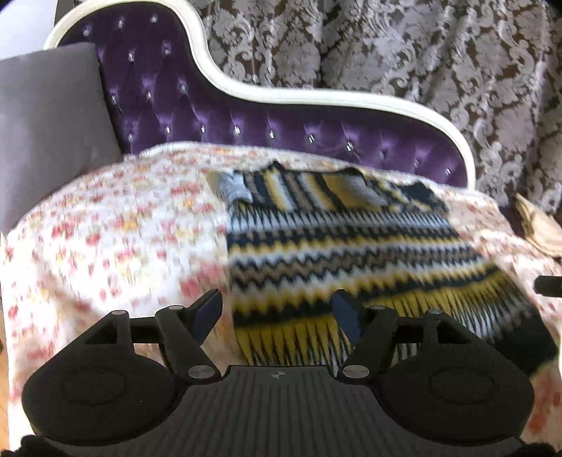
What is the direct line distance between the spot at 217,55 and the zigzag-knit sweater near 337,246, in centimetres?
Roughly 58.2 centimetres in a straight line.
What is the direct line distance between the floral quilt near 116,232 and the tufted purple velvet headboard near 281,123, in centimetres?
Roughly 44.7 centimetres in a straight line.
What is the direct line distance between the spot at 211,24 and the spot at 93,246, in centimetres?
Roughly 60.0 centimetres in a straight line.
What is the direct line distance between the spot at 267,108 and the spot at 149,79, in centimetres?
Roughly 31.8 centimetres in a straight line.
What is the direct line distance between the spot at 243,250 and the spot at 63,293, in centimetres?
Roughly 21.7 centimetres in a straight line.
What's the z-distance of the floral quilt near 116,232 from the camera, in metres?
Somewhere near 0.294 metres.
